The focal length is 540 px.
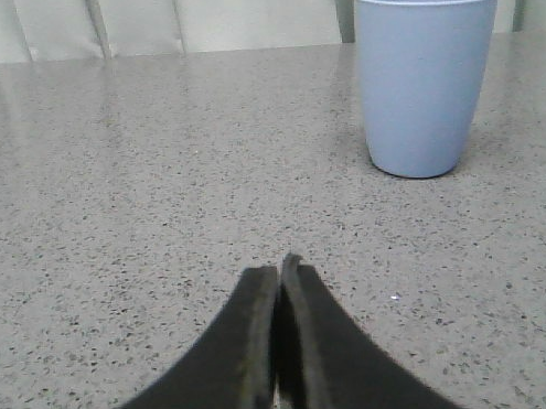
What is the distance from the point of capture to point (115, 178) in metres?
0.35

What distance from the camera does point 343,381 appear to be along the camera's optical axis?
74 mm

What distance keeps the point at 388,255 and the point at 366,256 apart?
0.01m

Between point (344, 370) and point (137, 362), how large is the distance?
15.1cm

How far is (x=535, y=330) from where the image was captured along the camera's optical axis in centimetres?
21.2

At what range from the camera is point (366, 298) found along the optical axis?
0.23 metres

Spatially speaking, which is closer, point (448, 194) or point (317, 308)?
point (317, 308)

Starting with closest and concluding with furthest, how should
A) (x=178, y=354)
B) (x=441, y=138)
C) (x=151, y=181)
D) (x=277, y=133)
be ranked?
(x=178, y=354) → (x=441, y=138) → (x=151, y=181) → (x=277, y=133)

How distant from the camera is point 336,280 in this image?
0.25 m

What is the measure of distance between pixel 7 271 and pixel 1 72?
43.2 centimetres

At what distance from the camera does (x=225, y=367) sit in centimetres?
7.8

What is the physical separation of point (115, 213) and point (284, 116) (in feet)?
0.59

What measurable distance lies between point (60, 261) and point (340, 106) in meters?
0.27

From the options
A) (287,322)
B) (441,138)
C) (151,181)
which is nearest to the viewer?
(287,322)

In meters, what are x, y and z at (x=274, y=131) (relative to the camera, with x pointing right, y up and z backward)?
(0.001, 0.056, -0.412)

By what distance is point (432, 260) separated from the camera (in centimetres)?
25.5

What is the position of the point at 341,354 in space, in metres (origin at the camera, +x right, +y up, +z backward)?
(0.010, -0.022, -0.082)

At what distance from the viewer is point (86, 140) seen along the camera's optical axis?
417mm

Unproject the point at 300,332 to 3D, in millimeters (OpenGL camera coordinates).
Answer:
(5, -21, -90)

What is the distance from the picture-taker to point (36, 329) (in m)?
0.23

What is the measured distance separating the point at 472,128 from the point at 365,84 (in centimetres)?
12.5

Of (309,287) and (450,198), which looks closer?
(309,287)

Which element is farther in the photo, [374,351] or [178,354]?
[178,354]
